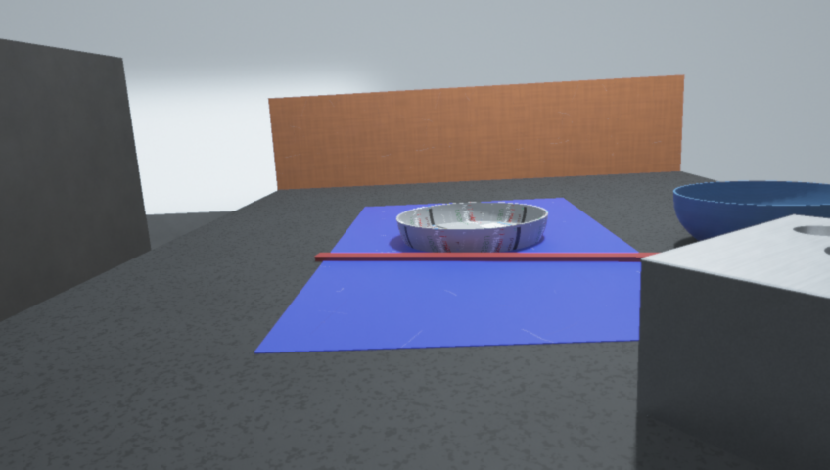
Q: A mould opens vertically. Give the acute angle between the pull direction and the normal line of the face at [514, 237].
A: 75°
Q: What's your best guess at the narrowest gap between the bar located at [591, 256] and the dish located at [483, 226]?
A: 8 millimeters
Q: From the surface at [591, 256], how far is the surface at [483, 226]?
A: 138 millimeters
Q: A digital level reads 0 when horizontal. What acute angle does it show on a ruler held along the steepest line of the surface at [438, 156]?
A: 90°
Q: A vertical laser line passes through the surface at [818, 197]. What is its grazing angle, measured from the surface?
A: 9°
